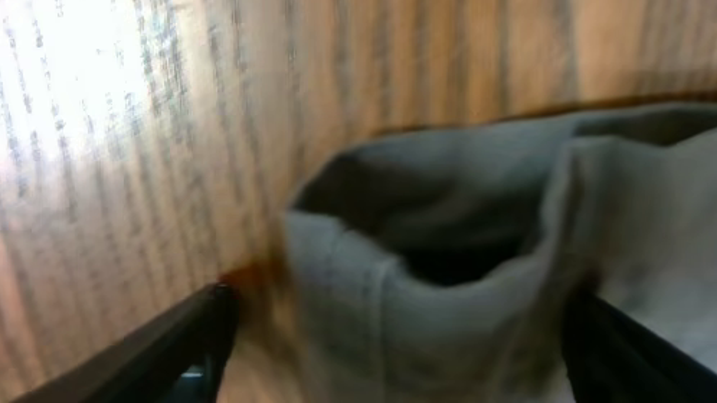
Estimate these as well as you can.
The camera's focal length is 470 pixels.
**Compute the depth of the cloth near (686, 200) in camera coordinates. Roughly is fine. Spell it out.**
three inches

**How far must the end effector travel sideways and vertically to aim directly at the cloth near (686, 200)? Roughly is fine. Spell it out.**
two inches right, one inch up

